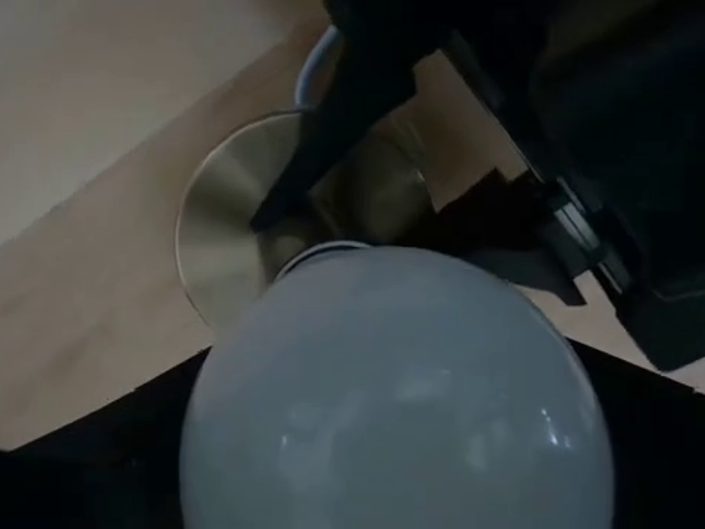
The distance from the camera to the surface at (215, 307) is 0.183 meters.
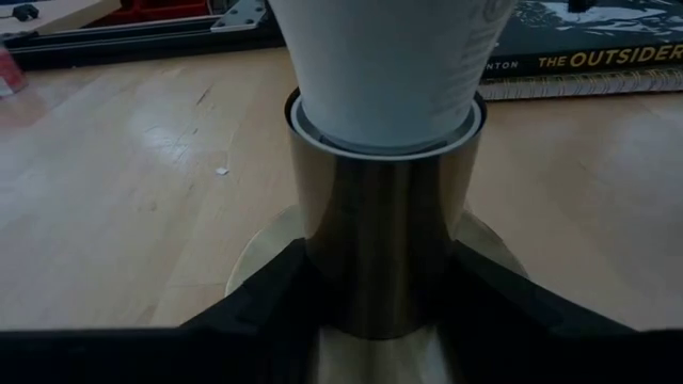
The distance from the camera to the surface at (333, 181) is 0.064 meters.
